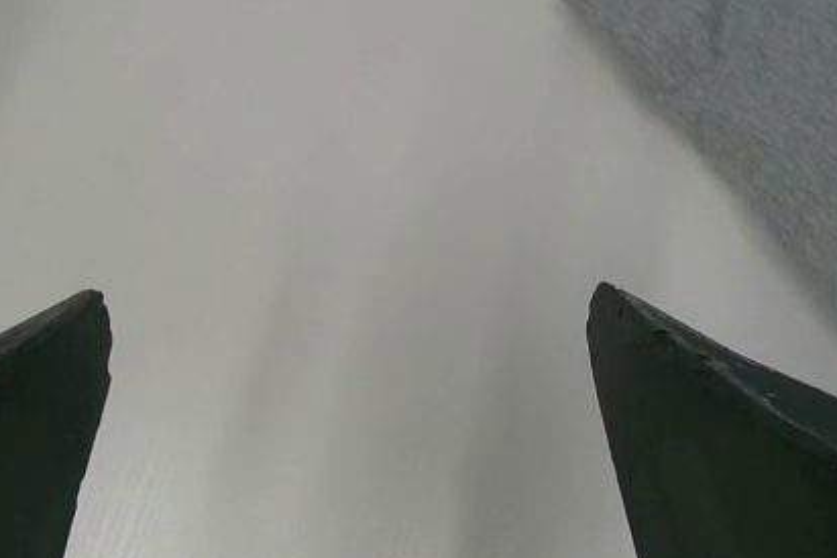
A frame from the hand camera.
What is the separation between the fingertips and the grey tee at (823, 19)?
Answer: About 26.0 cm.
